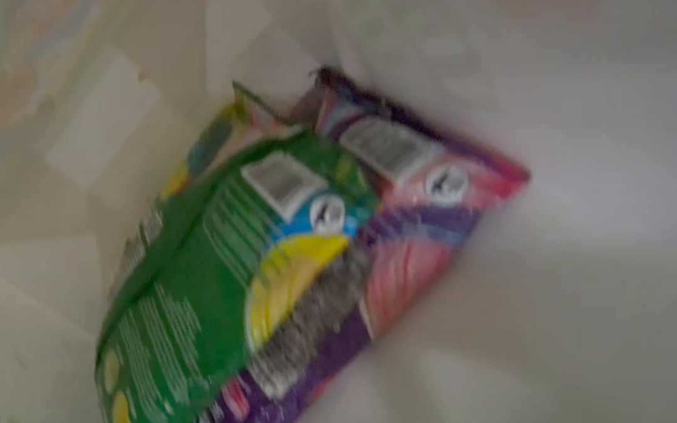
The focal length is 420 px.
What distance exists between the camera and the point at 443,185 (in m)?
0.17

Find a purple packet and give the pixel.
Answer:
(373, 278)

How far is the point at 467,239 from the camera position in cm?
18.0

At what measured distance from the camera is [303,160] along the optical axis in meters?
0.18

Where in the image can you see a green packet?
(204, 290)

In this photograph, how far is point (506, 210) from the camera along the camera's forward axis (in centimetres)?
17.9

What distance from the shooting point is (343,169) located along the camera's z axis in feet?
0.55

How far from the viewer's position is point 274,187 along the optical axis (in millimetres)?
169

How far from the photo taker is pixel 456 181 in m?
0.17

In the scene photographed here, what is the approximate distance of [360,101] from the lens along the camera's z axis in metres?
0.20
